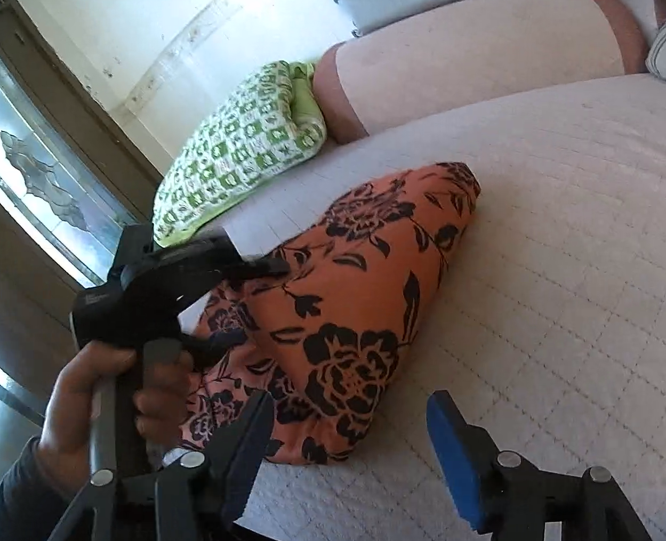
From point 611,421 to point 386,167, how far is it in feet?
1.483

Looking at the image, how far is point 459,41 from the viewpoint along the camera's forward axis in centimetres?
53.7

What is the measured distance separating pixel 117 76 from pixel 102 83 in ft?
0.309

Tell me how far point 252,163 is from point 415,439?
2.088 feet

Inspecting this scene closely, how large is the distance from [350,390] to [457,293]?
0.133m

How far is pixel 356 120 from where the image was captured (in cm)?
71.7

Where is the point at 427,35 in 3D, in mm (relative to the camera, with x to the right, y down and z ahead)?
(197, -519, 560)

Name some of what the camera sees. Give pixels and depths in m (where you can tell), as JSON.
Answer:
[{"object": "pink bolster", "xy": [475, 55], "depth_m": 0.537}, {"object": "white quilted bed", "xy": [608, 273], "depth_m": 0.191}, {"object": "glass door", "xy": [22, 156]}, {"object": "garment", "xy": [356, 295]}, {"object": "green checked pillow", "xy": [240, 145], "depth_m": 0.663}]

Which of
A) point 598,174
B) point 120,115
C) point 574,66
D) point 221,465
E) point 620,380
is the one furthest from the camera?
point 120,115

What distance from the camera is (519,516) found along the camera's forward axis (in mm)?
48

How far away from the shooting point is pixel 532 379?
0.588ft

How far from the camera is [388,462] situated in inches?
7.82

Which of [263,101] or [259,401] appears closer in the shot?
[259,401]

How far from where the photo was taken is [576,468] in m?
0.124

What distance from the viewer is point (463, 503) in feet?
0.214

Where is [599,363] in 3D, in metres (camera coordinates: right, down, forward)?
(0.175, 0.056, 0.157)

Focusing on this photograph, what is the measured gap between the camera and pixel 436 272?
0.786 ft
